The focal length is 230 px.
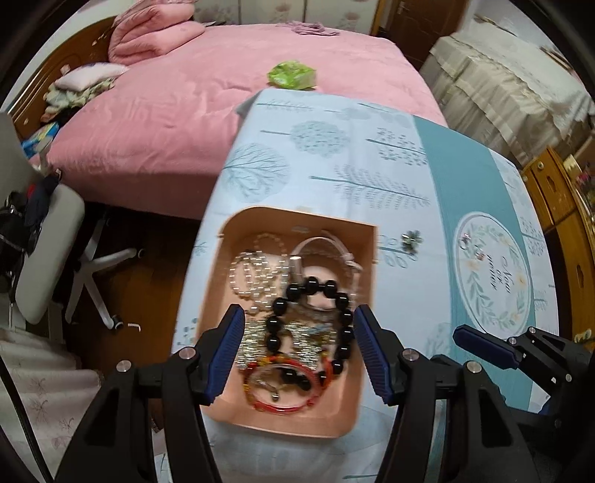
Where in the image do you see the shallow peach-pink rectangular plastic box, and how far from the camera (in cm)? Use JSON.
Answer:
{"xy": [366, 238], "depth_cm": 20.0}

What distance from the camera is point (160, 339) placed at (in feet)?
2.492

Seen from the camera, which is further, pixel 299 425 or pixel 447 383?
pixel 299 425

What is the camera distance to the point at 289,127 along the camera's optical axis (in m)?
0.309

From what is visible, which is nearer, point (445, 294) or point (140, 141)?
point (445, 294)

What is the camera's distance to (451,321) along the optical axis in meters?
0.207

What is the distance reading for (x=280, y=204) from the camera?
9.87 inches

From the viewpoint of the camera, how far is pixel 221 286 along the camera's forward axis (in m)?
0.197

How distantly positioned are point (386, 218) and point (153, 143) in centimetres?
60.5

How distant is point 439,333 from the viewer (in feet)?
0.662

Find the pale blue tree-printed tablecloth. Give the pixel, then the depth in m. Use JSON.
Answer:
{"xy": [335, 156], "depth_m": 0.287}

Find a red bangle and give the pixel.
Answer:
(275, 403)

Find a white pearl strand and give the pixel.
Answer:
[245, 275]

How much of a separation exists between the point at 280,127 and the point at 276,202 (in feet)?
0.470

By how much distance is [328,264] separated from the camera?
222mm

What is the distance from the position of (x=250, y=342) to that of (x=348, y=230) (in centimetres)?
12.7

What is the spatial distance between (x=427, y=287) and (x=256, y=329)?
186 millimetres

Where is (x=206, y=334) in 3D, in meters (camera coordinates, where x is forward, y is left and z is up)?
(0.090, 0.039, -0.036)

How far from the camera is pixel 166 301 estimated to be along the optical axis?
81.8cm

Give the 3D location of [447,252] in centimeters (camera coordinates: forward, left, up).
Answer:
(24.1, -18.8, 0.0)

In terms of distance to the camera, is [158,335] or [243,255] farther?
[158,335]
